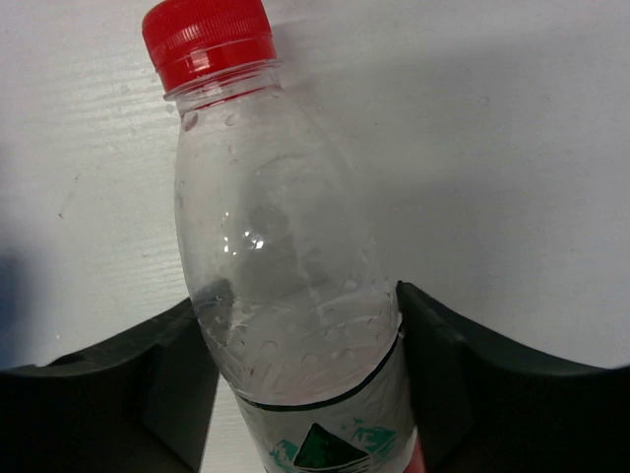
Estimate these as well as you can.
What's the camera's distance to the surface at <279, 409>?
Roughly 104 mm
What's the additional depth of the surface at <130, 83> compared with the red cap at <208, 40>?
Roughly 44 mm
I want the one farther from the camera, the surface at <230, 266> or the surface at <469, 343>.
The surface at <230, 266>
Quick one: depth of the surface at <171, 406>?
Roughly 89 mm
